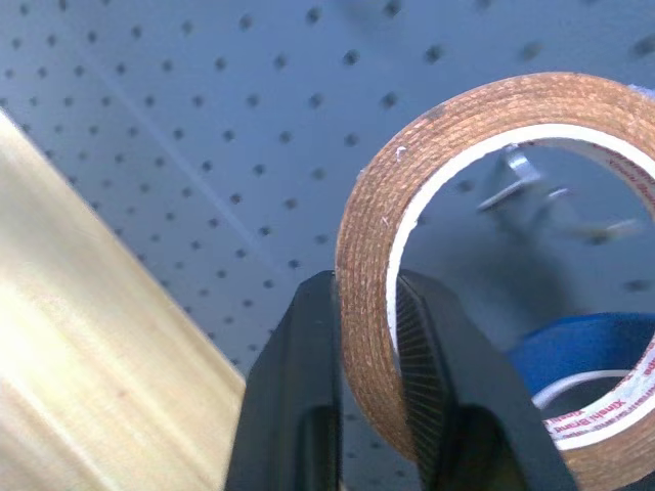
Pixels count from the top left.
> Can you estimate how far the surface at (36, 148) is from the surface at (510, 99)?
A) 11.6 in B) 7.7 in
A
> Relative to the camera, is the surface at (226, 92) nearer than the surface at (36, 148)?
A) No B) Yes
B
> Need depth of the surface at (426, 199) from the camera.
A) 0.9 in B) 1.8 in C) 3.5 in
C
